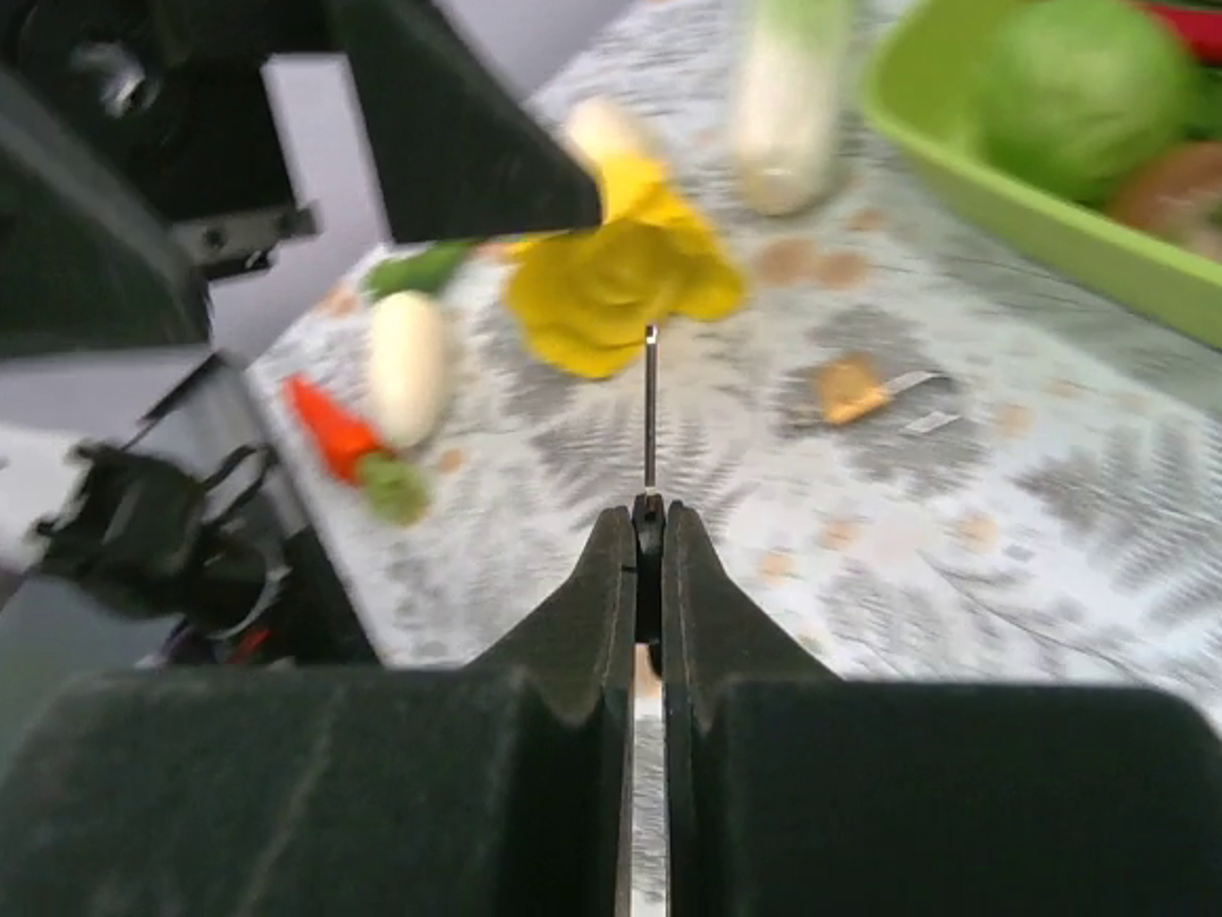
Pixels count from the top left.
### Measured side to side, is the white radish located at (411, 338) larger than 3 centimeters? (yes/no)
Yes.

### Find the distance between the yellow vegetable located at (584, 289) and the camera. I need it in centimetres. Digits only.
50.9

